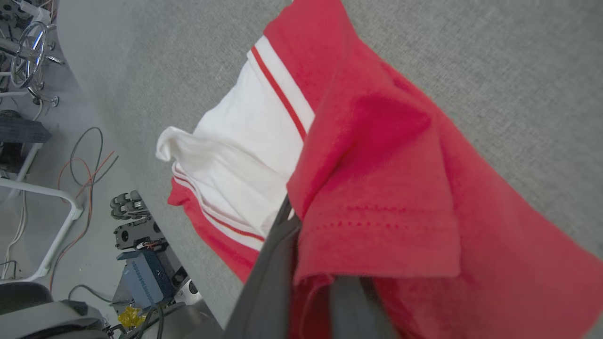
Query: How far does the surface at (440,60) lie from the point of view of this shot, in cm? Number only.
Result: 12.0
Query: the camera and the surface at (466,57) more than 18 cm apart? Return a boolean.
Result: false
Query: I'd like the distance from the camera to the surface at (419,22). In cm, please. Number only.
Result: 12.5
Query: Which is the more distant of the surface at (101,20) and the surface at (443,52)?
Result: surface at (101,20)
